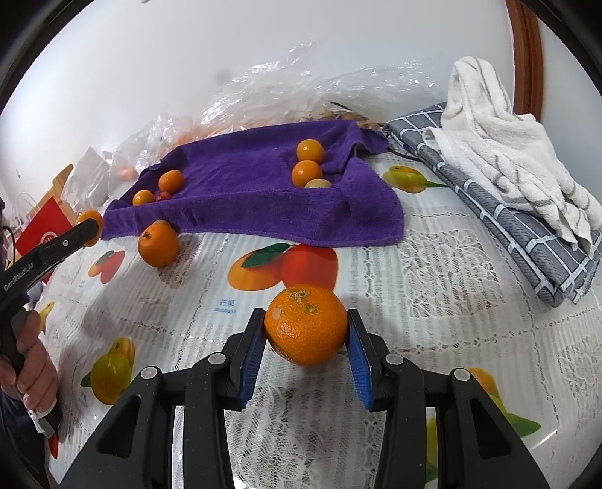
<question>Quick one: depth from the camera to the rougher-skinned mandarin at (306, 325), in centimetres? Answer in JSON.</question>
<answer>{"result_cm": 9.5}</answer>
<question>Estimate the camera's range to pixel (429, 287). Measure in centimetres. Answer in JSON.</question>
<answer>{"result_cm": 13.8}</answer>
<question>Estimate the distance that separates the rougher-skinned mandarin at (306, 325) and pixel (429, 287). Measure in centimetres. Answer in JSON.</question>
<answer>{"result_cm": 9.3}</answer>
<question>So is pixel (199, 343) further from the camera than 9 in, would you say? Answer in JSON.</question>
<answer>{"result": false}</answer>
